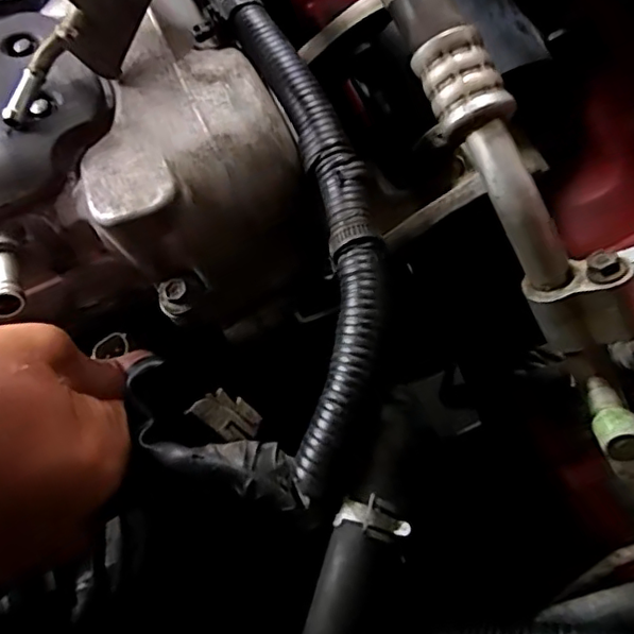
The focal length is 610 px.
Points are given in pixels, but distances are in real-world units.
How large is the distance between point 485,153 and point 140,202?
134 mm

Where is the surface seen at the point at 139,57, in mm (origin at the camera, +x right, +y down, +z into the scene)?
(-82, -121, 264)

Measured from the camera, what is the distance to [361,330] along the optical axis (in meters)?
0.224

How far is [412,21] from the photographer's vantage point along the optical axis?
22.0 cm

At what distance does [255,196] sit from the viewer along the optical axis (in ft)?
0.848

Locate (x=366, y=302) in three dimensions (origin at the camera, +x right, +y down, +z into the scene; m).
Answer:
(0.018, -0.008, 0.226)

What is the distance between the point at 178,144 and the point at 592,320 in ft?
0.572

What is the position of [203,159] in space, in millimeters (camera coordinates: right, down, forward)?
(-47, -67, 246)

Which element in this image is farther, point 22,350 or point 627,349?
point 627,349

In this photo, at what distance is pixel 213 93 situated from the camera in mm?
255

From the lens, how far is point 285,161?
25.7 centimetres

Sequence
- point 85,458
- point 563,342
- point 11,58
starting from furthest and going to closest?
1. point 11,58
2. point 563,342
3. point 85,458

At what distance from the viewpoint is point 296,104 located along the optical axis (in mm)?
257

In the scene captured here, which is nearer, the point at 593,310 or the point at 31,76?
the point at 593,310

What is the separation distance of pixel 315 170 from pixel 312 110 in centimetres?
2.8

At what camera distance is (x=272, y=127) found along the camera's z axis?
255 mm

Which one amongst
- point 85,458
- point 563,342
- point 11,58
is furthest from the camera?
point 11,58

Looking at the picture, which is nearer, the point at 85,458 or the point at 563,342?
the point at 85,458

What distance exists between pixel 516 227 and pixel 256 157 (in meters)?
0.110

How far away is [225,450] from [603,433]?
135 millimetres

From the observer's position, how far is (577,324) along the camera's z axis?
23.0 centimetres

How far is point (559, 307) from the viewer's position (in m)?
0.228
